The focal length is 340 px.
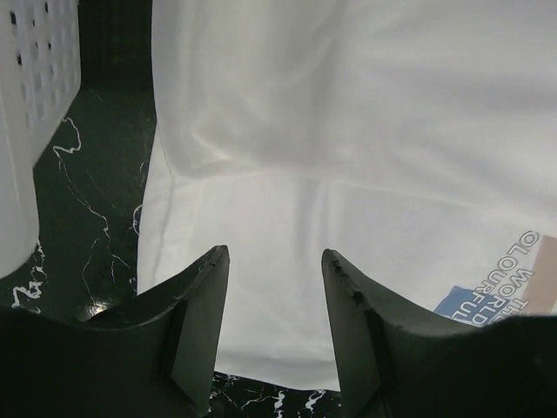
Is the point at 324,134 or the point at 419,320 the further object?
the point at 324,134

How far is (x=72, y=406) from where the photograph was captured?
45 millimetres

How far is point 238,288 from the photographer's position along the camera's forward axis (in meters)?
0.258

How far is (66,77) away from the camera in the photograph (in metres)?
0.154

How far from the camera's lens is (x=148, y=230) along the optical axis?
23.3cm

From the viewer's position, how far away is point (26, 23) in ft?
0.364

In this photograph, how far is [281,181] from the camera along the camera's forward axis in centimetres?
20.9

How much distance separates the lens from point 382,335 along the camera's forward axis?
6.5 centimetres

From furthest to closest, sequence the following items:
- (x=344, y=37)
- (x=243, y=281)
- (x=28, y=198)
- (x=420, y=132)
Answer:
1. (x=243, y=281)
2. (x=420, y=132)
3. (x=344, y=37)
4. (x=28, y=198)

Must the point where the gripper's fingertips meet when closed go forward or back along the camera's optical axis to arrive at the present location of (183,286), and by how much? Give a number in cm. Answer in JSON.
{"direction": "back", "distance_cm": 5.3}

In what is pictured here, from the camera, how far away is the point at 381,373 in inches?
2.54

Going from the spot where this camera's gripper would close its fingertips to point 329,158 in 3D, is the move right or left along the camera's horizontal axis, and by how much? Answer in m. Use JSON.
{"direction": "right", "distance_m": 0.031}

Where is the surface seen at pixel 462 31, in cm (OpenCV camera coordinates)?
(8.8, -8.6, 16.1)

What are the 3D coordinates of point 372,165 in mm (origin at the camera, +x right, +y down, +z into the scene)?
(54, -28, 200)

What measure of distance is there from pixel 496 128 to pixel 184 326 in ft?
0.624

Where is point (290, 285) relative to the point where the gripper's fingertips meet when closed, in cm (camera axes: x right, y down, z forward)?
(1.0, 3.6, 10.6)

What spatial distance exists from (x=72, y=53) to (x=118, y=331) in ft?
0.525

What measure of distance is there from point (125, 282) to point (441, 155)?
241 mm

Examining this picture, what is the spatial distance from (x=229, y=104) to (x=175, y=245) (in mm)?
107

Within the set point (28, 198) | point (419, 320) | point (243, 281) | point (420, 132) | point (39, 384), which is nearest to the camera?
point (39, 384)

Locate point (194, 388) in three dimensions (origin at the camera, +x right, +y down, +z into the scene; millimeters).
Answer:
(-23, 48, 92)

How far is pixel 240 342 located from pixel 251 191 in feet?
0.490

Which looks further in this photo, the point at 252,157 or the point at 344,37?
the point at 252,157

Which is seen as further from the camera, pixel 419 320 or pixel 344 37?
pixel 344 37

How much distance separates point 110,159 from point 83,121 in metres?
0.026

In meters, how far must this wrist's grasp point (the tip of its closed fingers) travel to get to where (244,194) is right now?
0.075

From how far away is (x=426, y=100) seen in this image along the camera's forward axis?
17.8 centimetres
